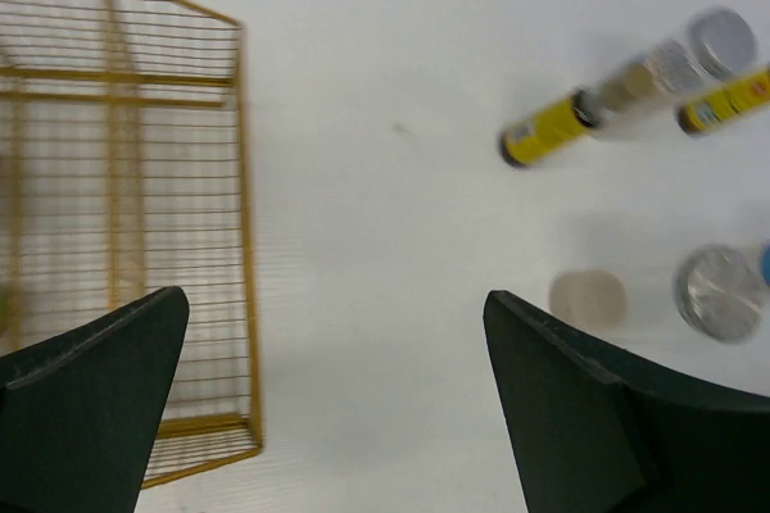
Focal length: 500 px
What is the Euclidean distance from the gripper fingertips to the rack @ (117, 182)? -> 301mm
